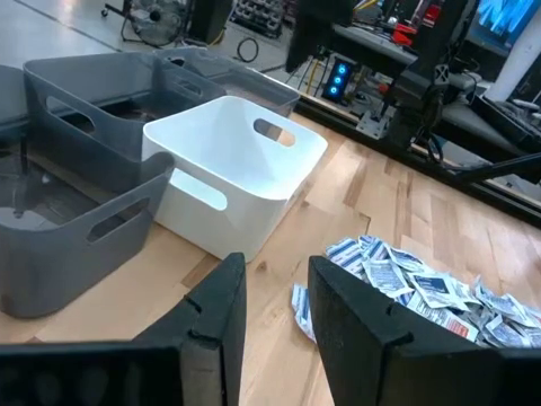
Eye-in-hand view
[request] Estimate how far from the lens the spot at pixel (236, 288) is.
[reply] 82 mm
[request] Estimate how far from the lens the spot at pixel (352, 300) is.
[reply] 77 mm
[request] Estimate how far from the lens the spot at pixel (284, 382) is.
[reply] 254 mm
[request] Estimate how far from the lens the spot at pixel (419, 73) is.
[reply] 670 mm
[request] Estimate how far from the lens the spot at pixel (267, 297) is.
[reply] 317 mm
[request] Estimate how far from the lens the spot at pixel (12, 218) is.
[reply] 284 mm
